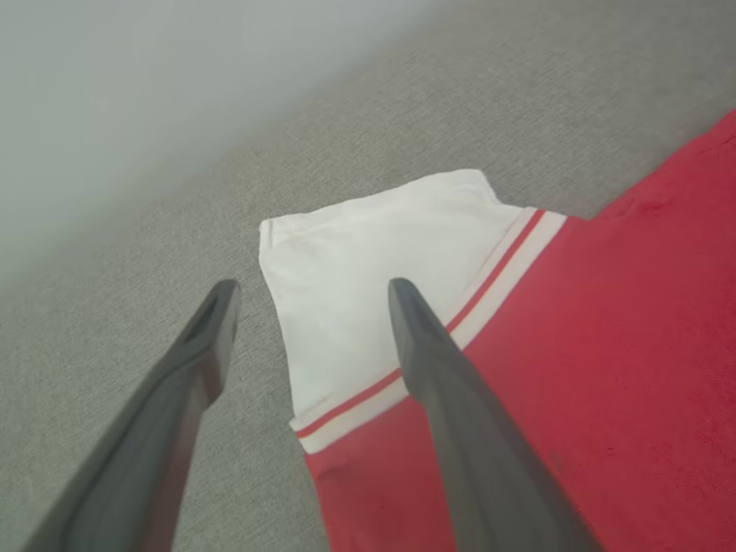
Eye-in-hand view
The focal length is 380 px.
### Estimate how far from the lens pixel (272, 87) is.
399 mm

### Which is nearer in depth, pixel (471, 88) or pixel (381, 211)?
pixel (381, 211)

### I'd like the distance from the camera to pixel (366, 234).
219 mm

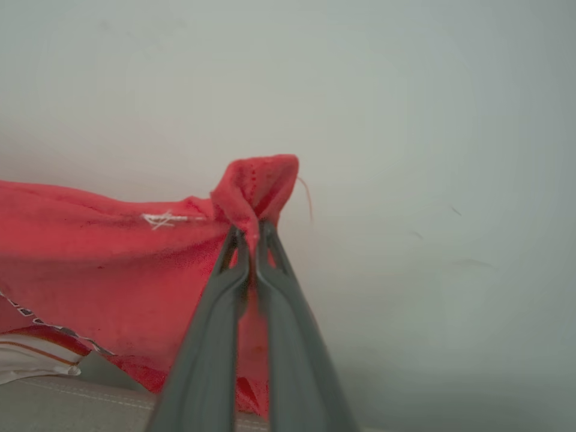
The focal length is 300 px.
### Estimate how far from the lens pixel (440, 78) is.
201 mm

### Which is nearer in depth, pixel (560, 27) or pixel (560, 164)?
pixel (560, 27)

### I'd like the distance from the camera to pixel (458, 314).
292 mm

